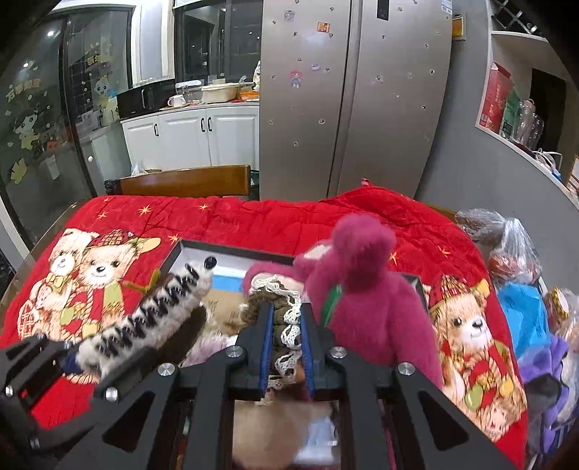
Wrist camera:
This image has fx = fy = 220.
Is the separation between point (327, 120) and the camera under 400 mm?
no
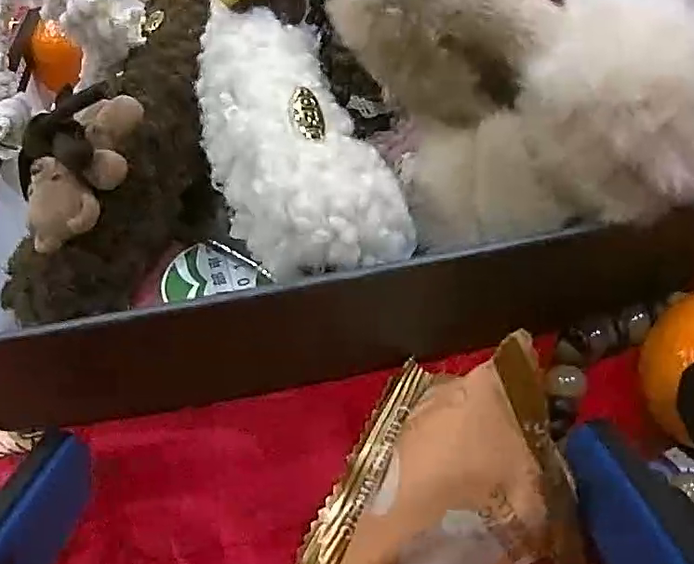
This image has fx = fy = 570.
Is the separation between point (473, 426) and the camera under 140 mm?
yes
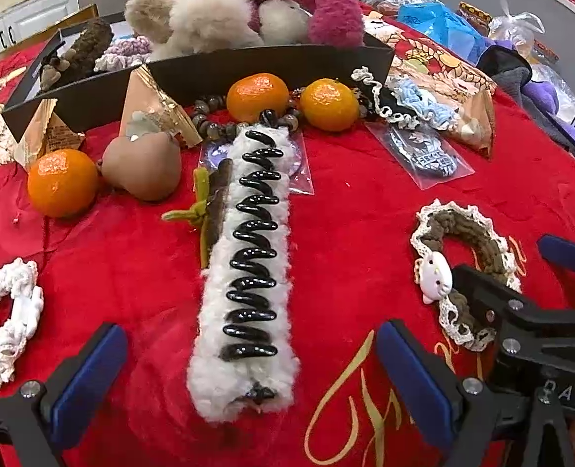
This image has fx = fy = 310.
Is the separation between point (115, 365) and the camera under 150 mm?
yes
